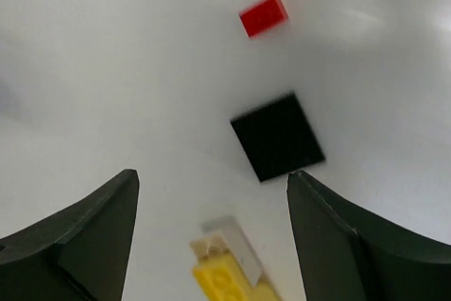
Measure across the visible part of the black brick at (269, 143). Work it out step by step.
True size ≈ 4.7 cm
Edge pixels: (246, 155), (309, 125)
Apparent size = √((309 − 246)² + (155 − 125)²) = 70 px
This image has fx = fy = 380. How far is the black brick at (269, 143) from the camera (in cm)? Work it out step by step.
Depth = focal length × true size ÷ apparent size = 380 × 4.7 ÷ 70 = 25.5 cm
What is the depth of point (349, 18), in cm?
20.7
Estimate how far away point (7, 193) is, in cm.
38.4
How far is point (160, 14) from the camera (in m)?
0.255
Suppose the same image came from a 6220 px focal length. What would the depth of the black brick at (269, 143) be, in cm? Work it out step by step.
Depth = focal length × true size ÷ apparent size = 6220 × 4.7 ÷ 70 = 417.6 cm
